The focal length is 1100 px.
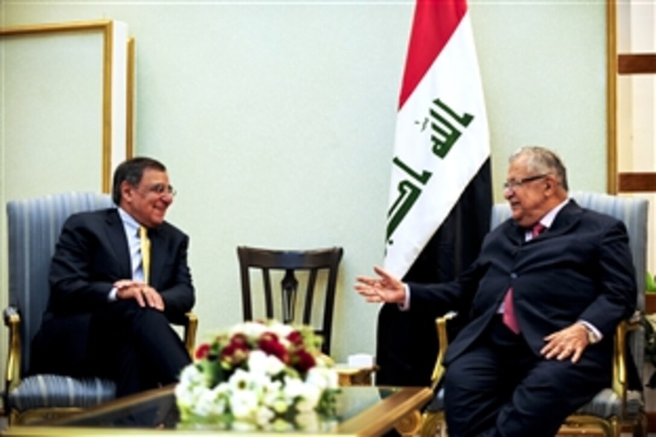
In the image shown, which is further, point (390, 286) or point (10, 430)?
point (390, 286)

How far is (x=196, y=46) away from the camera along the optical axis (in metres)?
5.64

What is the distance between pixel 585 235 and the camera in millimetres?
3926

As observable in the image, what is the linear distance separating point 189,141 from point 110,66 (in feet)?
1.79

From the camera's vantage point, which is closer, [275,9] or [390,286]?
[390,286]

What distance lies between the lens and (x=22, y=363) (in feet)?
13.2

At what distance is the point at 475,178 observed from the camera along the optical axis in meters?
5.01

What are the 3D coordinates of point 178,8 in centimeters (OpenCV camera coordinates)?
(-77, -108, 567)

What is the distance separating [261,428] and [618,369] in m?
1.80

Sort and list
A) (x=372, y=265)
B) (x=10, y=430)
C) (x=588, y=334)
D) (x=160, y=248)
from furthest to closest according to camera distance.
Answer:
(x=372, y=265) > (x=160, y=248) > (x=588, y=334) > (x=10, y=430)

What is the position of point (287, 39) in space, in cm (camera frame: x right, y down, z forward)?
(-20, -90, 555)

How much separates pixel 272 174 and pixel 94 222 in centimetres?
144

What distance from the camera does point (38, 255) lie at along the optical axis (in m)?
4.31

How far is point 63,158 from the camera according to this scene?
18.4 ft

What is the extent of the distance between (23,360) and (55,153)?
171 centimetres

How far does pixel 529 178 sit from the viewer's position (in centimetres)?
407

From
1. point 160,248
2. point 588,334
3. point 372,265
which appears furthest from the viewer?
point 372,265

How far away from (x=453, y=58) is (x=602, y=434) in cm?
181

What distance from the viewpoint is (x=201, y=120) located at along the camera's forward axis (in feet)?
18.5

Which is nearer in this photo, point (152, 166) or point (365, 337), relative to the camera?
point (152, 166)

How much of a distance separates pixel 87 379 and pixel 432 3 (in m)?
2.43

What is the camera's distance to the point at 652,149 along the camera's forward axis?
17.1 ft

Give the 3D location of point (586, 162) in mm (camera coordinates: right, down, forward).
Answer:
(1221, -264, 5199)
